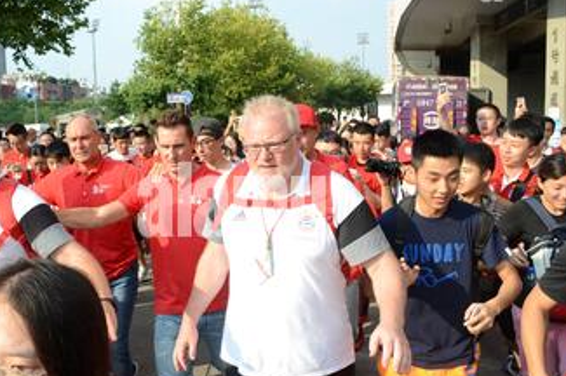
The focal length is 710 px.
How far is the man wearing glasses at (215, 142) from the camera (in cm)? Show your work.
Edges: (207, 117), (221, 174)
Real span ≈ 38.2 cm
Span in the image = sqrt((221 - 207)^2 + (174 - 117)^2) = 59 px
Distance from the camera = focal length * real span / span in the image = 710 * 38.2 / 59 = 459.7 cm
